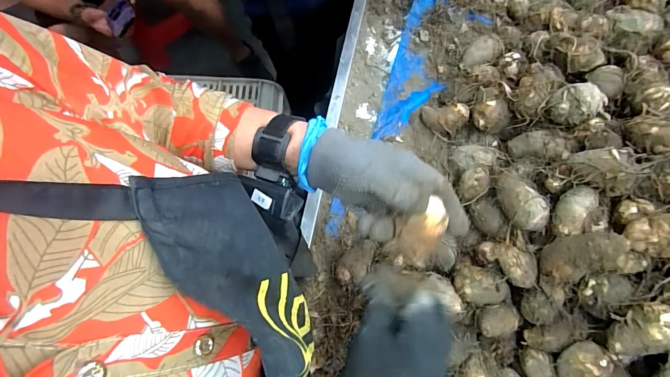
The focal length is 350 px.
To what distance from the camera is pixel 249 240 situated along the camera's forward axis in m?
0.261

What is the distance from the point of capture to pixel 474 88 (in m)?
0.510

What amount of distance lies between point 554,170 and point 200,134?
0.395 meters

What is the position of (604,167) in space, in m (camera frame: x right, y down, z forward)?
(0.276, -0.022, 0.358)

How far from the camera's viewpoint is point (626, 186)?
1.166ft

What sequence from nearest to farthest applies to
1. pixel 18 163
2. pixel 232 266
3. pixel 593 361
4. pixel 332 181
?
pixel 18 163
pixel 232 266
pixel 332 181
pixel 593 361

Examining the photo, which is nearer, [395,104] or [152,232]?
[152,232]

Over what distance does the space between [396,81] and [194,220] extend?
0.435 meters

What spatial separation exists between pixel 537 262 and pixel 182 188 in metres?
0.374

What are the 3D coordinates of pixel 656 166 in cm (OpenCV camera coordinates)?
(32.1, -2.2, 34.8)

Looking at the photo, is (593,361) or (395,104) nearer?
(593,361)

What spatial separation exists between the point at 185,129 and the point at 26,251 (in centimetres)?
19.3

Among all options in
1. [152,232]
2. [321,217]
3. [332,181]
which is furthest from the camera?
[321,217]

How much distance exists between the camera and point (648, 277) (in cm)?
35.9

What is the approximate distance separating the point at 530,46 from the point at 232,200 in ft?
1.598

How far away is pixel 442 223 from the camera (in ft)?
0.954

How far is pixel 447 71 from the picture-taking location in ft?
1.837

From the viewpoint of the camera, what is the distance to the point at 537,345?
0.399 m

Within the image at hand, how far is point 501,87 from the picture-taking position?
496 mm

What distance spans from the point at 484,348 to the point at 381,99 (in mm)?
379

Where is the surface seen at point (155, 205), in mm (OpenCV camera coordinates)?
(-108, 10, 211)

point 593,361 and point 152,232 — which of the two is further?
point 593,361

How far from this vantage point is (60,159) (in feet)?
0.590
